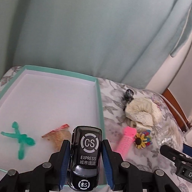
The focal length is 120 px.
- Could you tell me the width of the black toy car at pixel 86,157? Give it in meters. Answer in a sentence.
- To grasp the black toy car at pixel 86,157, the gripper must open about 0.026 m.
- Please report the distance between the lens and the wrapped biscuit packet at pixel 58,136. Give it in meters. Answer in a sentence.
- Measured from the camera, the wrapped biscuit packet at pixel 58,136 is 0.182 m away.
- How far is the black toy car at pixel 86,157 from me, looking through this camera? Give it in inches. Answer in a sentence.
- Along the camera's viewing axis, the black toy car at pixel 86,157 is 3.9 in out.
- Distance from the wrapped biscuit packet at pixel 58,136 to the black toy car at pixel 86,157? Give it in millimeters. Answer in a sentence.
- Measured in 3D, the distance from the black toy car at pixel 86,157 to the wrapped biscuit packet at pixel 58,136 is 94 mm.
